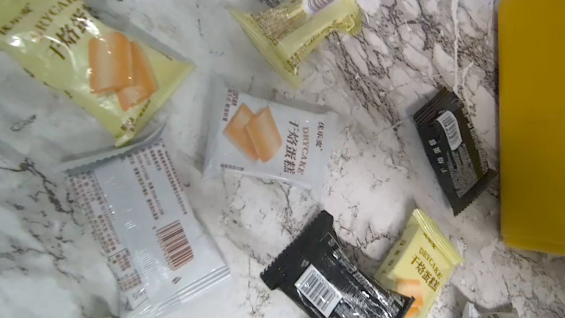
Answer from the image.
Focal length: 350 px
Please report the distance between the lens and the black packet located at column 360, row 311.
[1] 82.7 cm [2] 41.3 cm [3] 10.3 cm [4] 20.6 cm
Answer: 4
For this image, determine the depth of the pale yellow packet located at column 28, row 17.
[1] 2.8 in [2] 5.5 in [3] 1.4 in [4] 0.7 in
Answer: 2
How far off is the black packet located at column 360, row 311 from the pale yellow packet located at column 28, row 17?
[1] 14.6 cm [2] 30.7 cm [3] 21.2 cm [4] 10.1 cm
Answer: 3
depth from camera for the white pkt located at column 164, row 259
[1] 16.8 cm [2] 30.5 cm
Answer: 1
